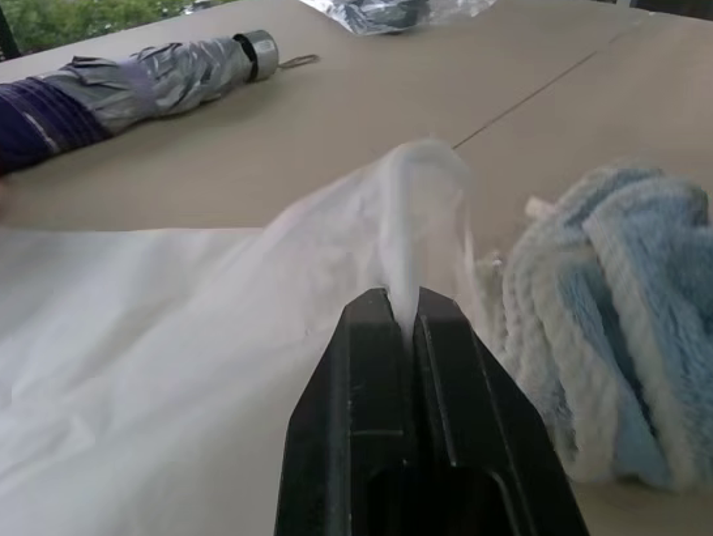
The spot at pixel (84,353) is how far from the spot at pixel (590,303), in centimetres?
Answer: roughly 17.2 cm
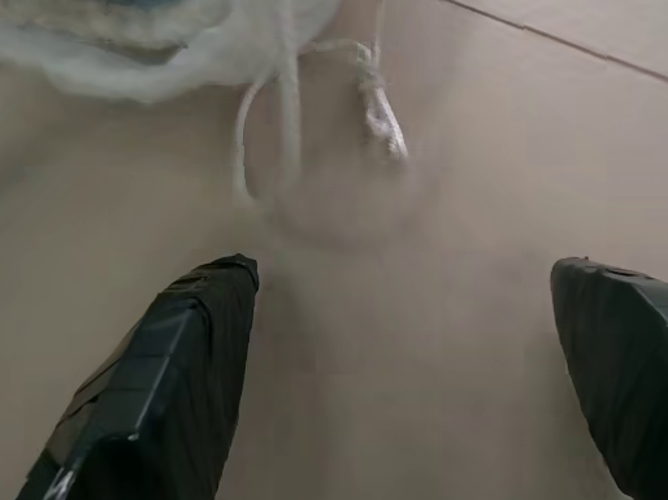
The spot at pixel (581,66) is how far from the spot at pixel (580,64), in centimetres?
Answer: roughly 0.1 cm
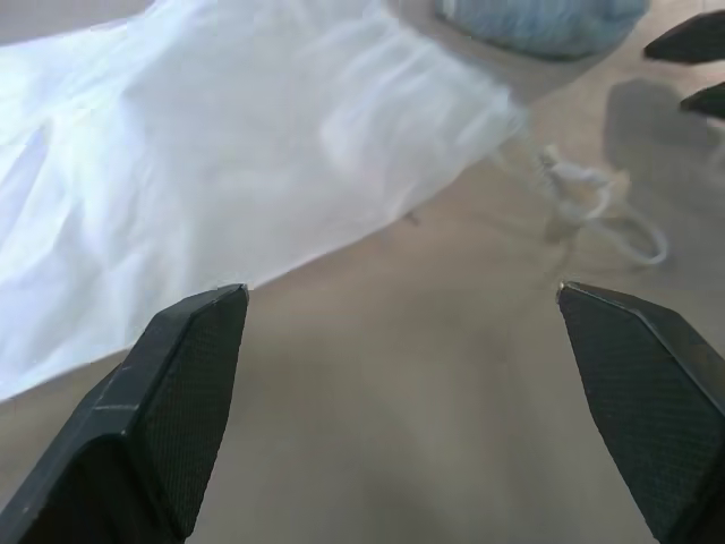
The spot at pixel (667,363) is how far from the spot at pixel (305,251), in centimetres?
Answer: roughly 10.7 cm
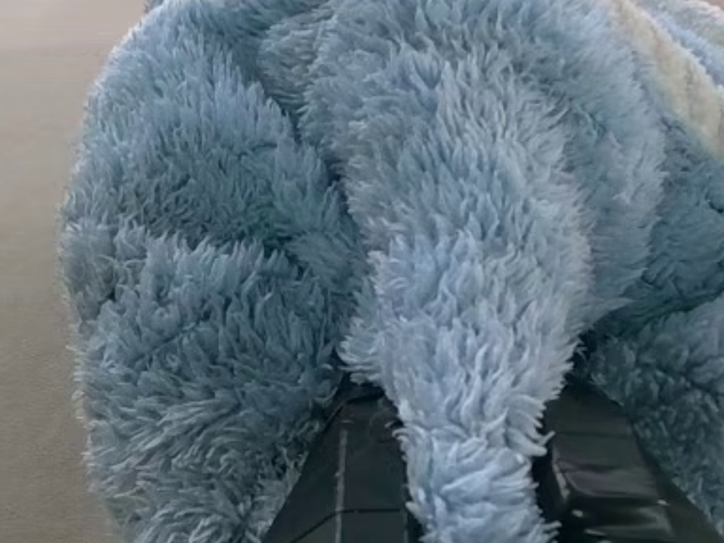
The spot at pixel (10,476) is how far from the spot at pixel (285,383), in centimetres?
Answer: roughly 8.8 cm
